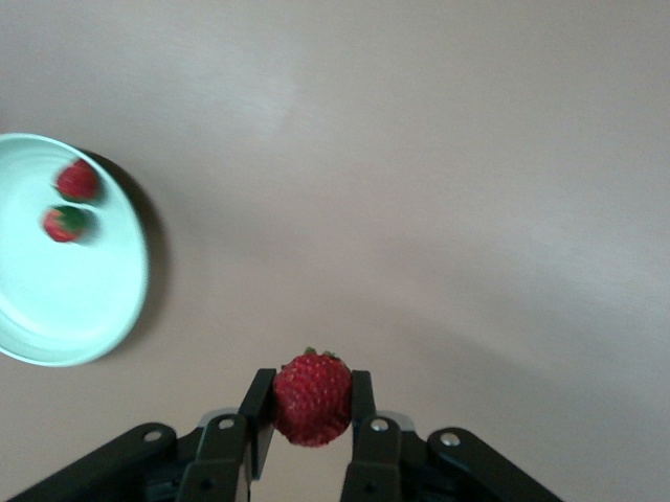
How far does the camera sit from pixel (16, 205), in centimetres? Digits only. 36.0
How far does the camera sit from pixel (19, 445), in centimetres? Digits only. 40.9
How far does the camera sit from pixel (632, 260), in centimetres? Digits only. 31.0
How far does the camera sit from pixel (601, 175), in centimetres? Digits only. 30.2
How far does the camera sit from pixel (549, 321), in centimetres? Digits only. 32.5
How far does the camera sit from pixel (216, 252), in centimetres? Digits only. 34.8
